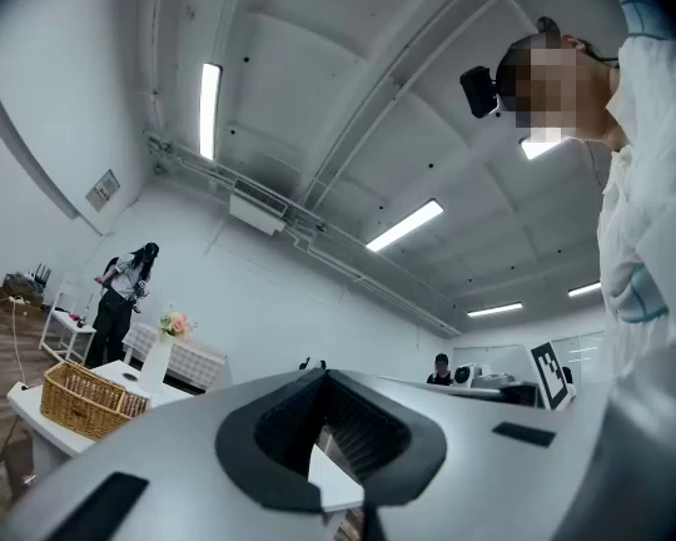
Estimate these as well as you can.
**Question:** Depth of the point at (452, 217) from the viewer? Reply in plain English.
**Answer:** Roughly 2.9 metres.

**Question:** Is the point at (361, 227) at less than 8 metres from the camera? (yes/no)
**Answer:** Yes

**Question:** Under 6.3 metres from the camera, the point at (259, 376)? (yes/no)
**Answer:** Yes

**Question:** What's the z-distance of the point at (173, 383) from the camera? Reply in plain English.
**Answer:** It's about 1.9 metres away.

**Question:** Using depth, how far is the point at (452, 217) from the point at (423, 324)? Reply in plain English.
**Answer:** The distance is about 3.0 metres.

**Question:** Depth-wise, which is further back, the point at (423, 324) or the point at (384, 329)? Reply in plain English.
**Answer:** The farther one is the point at (423, 324).

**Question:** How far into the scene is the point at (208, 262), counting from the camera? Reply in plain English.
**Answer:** Around 2.7 metres.

